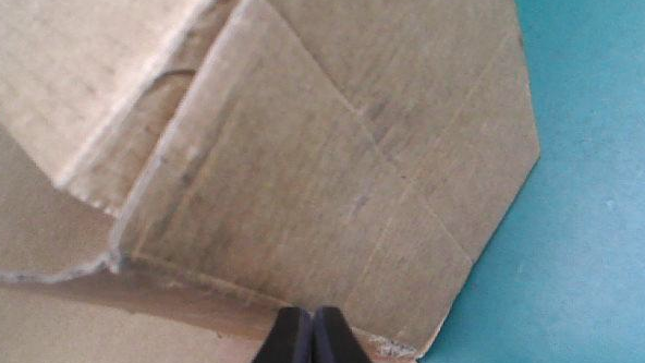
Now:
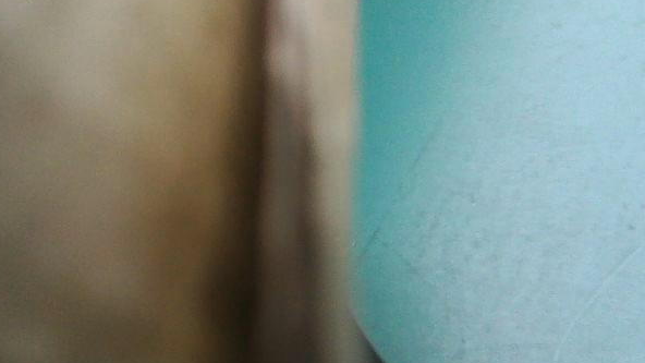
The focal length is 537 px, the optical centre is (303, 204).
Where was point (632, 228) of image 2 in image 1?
out of view
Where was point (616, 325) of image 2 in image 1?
out of view
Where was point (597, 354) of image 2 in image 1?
out of view
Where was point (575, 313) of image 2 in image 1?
out of view
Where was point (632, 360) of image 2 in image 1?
out of view
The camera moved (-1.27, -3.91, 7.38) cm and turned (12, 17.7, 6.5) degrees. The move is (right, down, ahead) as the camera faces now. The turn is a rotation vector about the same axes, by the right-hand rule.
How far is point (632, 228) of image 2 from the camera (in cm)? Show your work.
In image 1: out of view, so can't triangulate
Depth by eye ≈ 18.6 cm
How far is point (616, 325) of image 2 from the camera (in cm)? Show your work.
In image 1: out of view, so can't triangulate
Depth by eye ≈ 17.5 cm
